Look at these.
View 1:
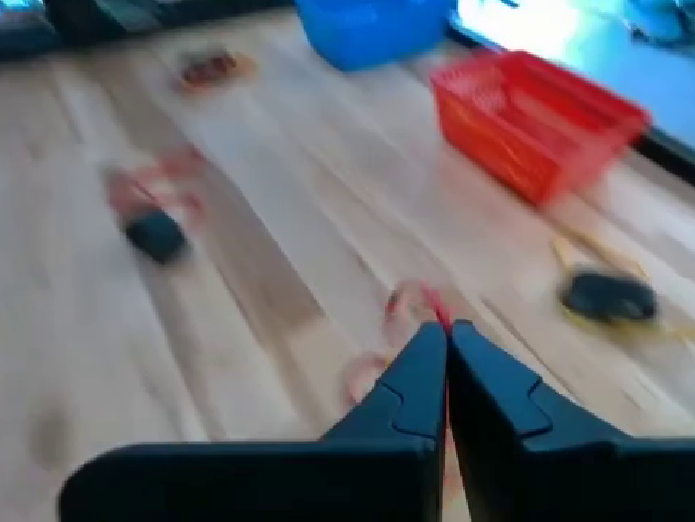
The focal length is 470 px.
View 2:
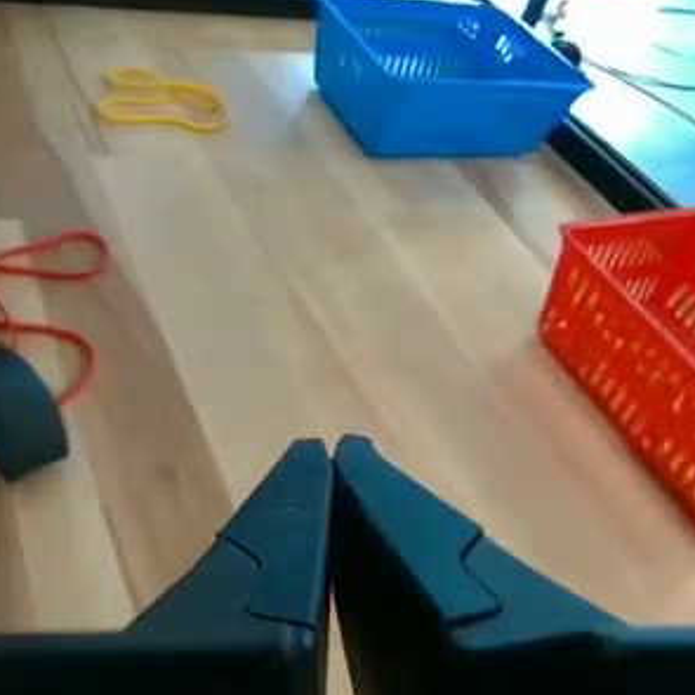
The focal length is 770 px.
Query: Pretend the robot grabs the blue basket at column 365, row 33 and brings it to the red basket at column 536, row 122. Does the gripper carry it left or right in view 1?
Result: right
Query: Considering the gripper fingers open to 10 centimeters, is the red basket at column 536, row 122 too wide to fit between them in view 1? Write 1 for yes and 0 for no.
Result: 1
